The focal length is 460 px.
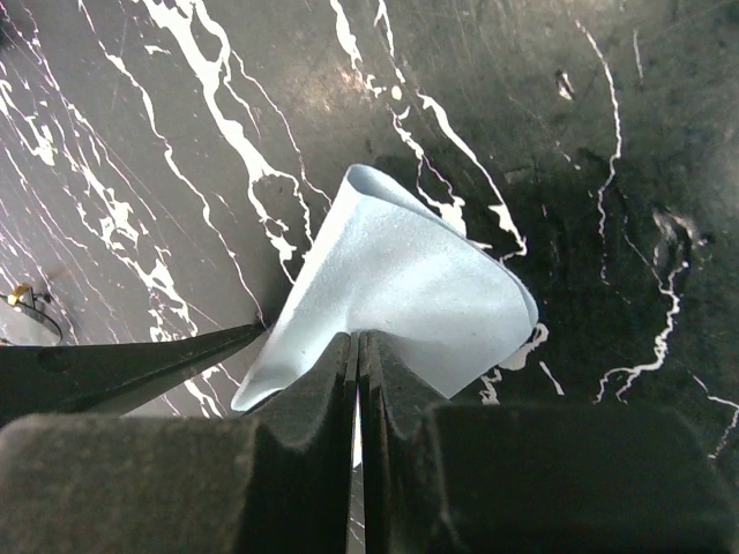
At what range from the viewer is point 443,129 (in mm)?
105

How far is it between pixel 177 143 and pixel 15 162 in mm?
142

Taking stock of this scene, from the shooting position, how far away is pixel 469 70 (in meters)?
0.095

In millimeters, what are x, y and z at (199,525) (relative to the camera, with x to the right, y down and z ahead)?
(-12, 17, 31)

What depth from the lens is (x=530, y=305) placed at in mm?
114

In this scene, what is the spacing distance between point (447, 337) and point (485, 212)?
0.043m

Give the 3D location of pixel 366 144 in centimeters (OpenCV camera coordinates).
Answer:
(-0.1, -3.5, 11.8)

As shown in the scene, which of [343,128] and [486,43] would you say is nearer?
[486,43]

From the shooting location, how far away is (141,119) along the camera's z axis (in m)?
0.162

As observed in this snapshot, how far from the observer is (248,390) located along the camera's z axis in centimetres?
19.1

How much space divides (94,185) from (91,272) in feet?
0.233

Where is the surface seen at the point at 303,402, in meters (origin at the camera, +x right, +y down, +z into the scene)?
(-0.013, 0.024, 0.089)

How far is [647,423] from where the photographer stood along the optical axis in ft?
0.117

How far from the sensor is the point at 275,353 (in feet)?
0.564

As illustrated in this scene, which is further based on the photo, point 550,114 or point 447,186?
point 447,186

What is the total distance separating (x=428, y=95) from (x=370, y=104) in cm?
1.6

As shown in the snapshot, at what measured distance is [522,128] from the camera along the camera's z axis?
0.095 meters

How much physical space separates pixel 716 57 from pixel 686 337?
56 mm

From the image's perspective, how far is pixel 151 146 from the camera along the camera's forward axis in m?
0.166

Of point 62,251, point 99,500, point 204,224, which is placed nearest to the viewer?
point 99,500

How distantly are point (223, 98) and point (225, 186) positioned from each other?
30mm

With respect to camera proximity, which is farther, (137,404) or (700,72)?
(137,404)

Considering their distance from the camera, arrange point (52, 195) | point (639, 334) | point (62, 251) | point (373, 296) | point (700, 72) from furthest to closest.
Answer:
point (62, 251)
point (52, 195)
point (373, 296)
point (639, 334)
point (700, 72)
